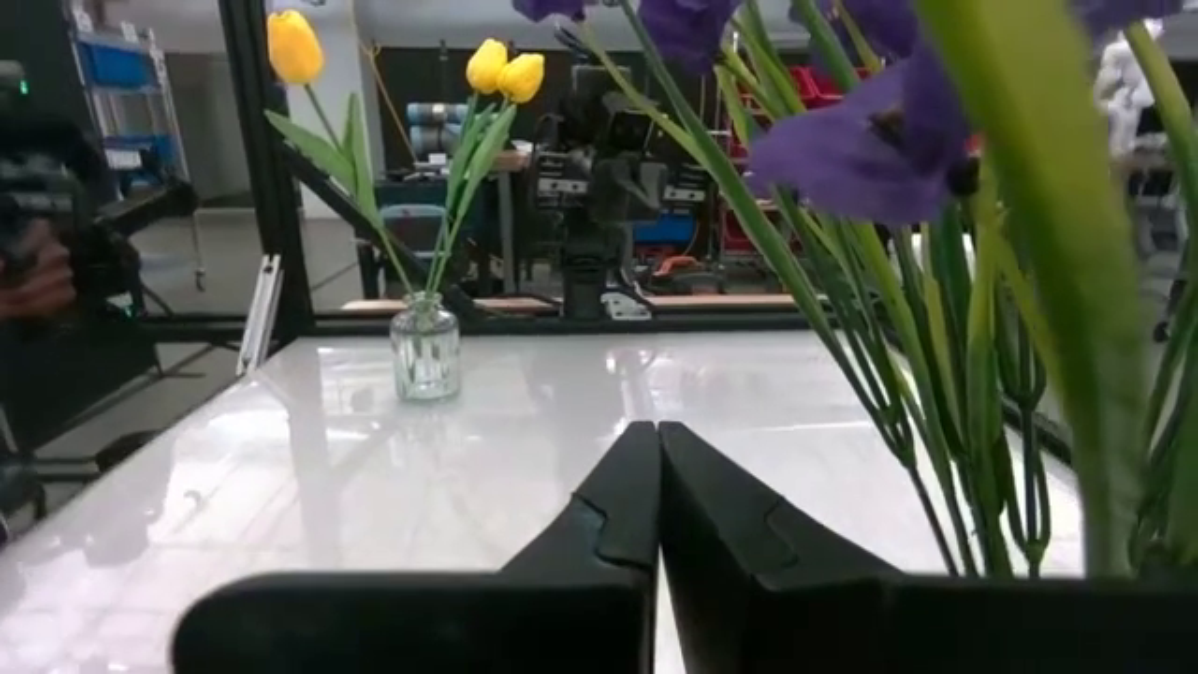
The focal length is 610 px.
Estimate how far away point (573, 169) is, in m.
0.574
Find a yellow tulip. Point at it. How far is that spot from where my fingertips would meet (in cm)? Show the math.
Where the fingertips would meet: at (661, 443), depth ≈ 10.9 cm
Yellow tulip: at (292, 45), depth ≈ 40.9 cm
Forward = object depth - fingertip depth = 40.9 - 10.9 = 30.0 cm
Right of the fingertips ≈ -22.2 cm
Down from the fingertips ≈ -22.0 cm
Distance = sqrt(forward^2 + right^2 + down^2) = sqrt(30.0^2 + (-22.2)^2 + (-22.0)^2) = 43.3 cm
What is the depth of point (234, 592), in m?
0.034
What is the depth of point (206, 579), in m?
0.338
